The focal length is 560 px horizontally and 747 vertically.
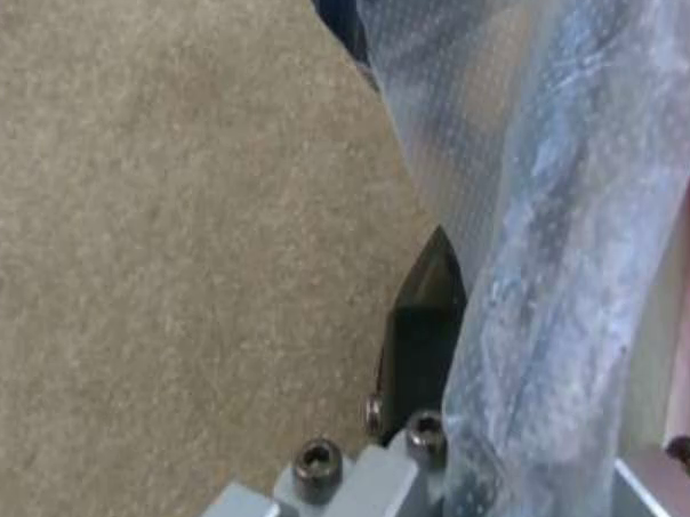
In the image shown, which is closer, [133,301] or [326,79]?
[133,301]

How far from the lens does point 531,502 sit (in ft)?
0.277

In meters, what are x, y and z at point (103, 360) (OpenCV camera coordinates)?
(-0.148, 0.048, 0.360)

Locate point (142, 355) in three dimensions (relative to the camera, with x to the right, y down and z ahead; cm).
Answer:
(-12.5, 4.6, 36.2)

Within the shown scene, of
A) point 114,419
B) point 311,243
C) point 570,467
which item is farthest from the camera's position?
point 311,243

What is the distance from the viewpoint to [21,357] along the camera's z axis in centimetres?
36.0

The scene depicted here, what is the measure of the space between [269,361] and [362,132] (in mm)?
145

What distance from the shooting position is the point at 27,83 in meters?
0.427

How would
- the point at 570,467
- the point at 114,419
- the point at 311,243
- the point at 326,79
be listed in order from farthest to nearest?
the point at 326,79 → the point at 311,243 → the point at 114,419 → the point at 570,467

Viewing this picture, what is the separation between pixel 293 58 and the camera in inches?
17.28

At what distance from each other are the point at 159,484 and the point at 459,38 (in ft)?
0.949

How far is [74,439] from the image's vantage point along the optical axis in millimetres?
344

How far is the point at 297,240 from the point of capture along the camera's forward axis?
1.280ft

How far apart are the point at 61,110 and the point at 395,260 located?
0.250 meters

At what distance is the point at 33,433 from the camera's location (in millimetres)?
345

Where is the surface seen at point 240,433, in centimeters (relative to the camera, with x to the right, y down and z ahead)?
(-6.3, 8.1, 34.7)

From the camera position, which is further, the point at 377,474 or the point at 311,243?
the point at 311,243

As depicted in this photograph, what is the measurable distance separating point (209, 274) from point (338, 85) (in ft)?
0.476

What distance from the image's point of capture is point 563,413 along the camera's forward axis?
85mm

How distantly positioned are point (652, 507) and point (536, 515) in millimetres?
17

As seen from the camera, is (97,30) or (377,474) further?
(97,30)

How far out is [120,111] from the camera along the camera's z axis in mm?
421

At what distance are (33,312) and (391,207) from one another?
235mm
